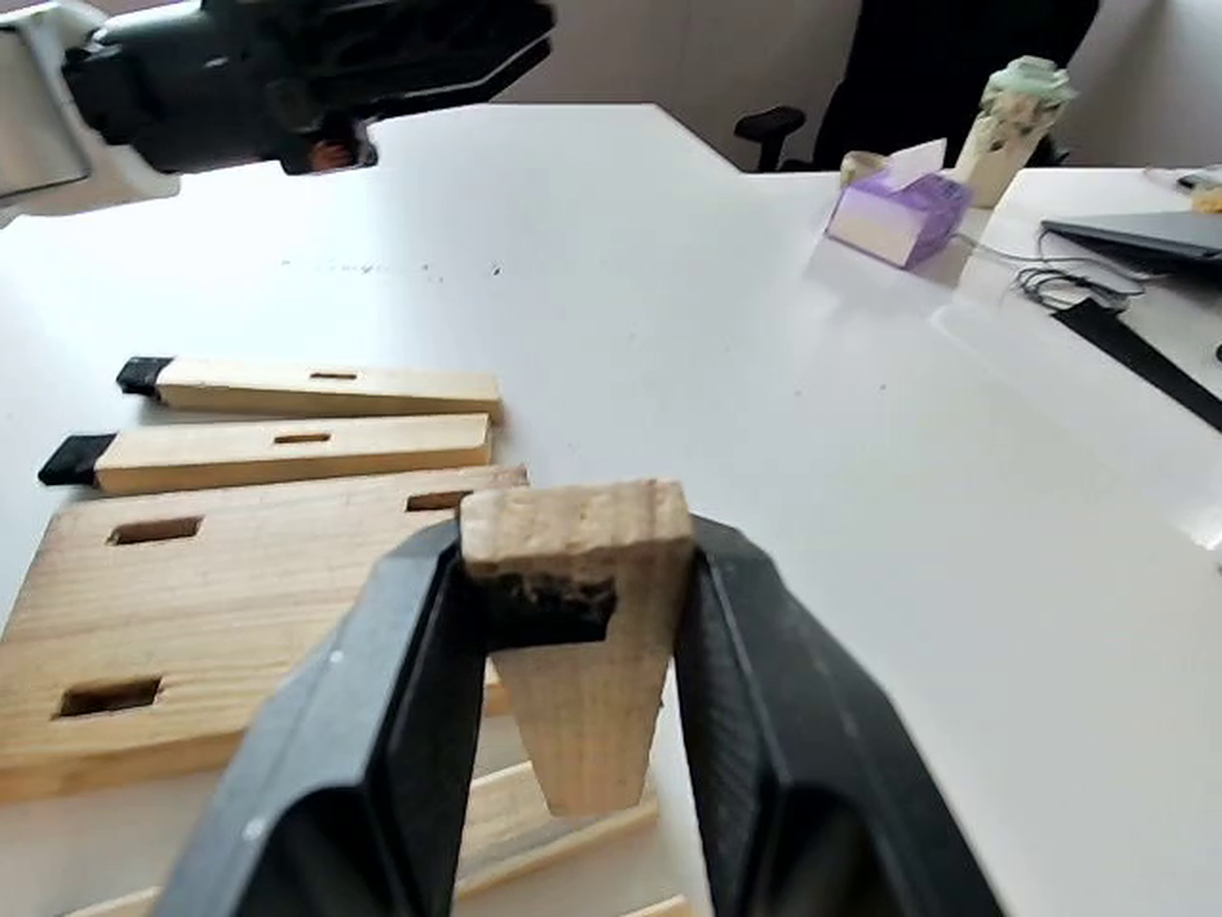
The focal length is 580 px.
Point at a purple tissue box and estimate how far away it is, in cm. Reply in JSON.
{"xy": [902, 228], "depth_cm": 58.2}
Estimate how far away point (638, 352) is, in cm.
45.6
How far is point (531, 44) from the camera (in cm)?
16.7
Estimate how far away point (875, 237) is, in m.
0.603
